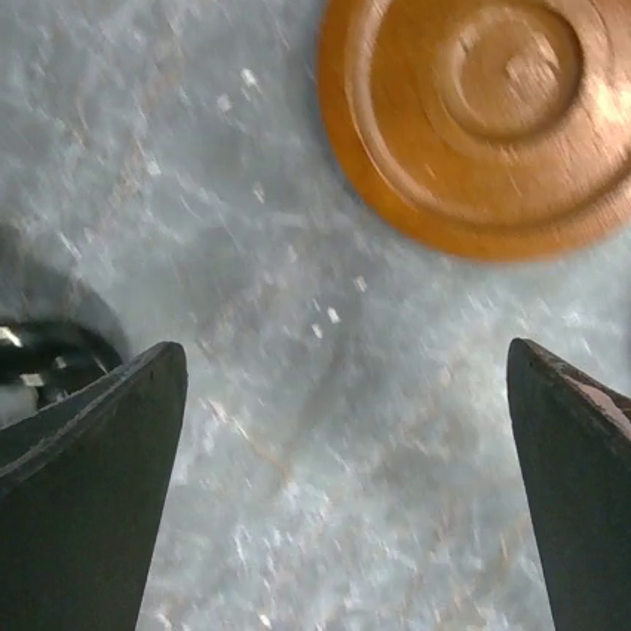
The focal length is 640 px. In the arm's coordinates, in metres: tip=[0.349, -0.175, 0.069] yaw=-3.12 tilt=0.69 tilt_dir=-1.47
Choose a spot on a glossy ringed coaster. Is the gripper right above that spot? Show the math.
Glossy ringed coaster: pixel (518, 28)
Where the gripper would land: (357, 298)
Offset right in the picture ≈ 0.046 m
Offset up in the picture ≈ 0.079 m
Picture right, in the arm's axes = (cos(yaw), sin(yaw)) = (cos(-3.12), sin(-3.12)) = (-1.000, -0.022)
Picture up, in the arm's axes = (-sin(yaw), cos(yaw)) = (0.022, -1.000)
Move = offset right × picture right + offset up × picture up = 0.046 × (-1.000, -0.022) + 0.079 × (0.022, -1.000) = (-0.044, -0.080) m
New position = tip + move = (0.349, -0.175) + (-0.044, -0.080) = (0.305, -0.255) m
Length of the move = √((-0.044)² + (-0.080)²) = 0.091 m
Lined up (within 0.02 m)? 0.091 ≥ 0.02, so no
